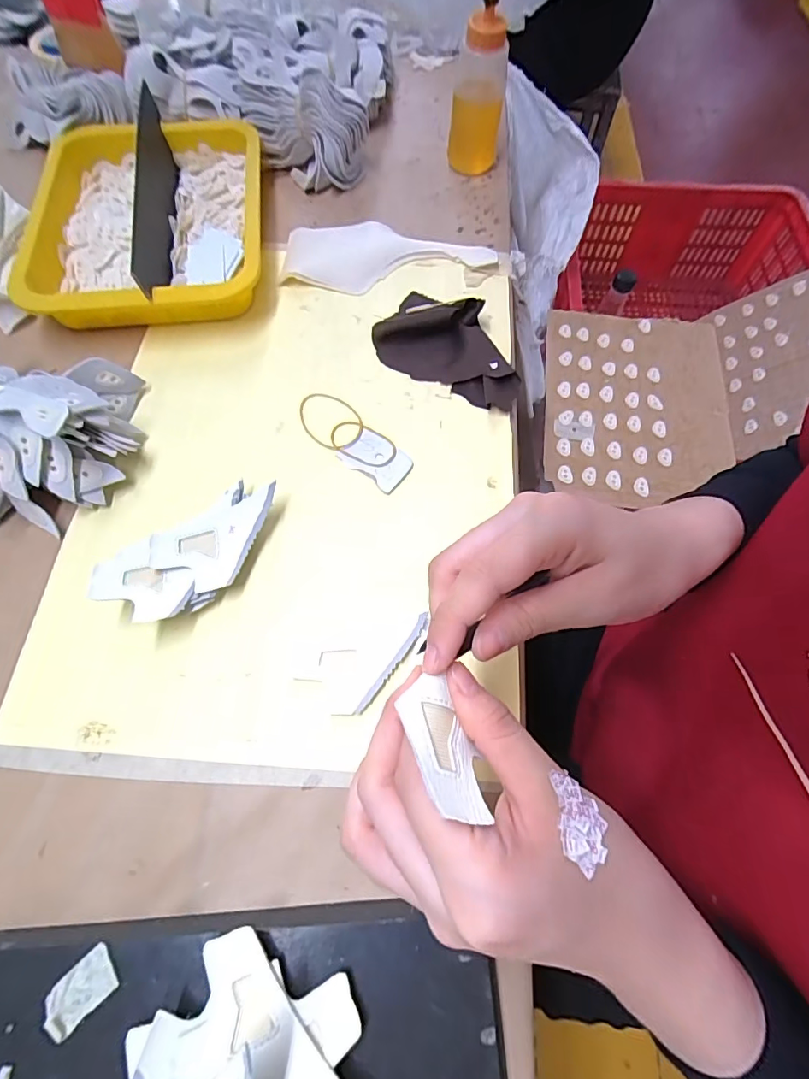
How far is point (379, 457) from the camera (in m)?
0.37
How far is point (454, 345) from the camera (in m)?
0.39
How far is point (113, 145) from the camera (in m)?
0.43
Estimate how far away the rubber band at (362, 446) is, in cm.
37.4
